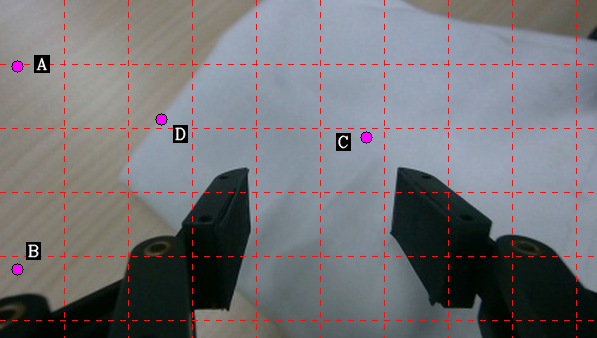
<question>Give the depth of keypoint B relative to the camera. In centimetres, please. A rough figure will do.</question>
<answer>~15cm.</answer>
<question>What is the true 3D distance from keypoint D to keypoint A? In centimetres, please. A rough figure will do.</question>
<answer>~12cm.</answer>
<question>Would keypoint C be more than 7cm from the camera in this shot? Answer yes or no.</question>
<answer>Yes.</answer>
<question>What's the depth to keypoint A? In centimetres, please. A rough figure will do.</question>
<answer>~20cm.</answer>
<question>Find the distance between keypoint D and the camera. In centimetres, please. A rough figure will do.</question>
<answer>~17cm.</answer>
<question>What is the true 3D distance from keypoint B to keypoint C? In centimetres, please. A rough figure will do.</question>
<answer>~18cm.</answer>
